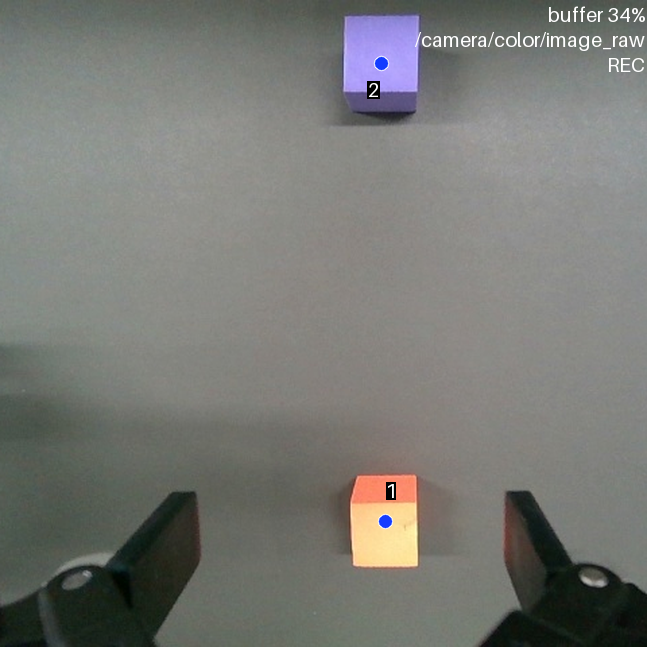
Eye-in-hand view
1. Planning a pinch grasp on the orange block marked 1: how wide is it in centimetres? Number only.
6.2
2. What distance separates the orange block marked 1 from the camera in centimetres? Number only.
47.3
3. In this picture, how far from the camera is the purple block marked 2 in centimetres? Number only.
42.1
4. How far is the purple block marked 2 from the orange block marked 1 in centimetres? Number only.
39.3
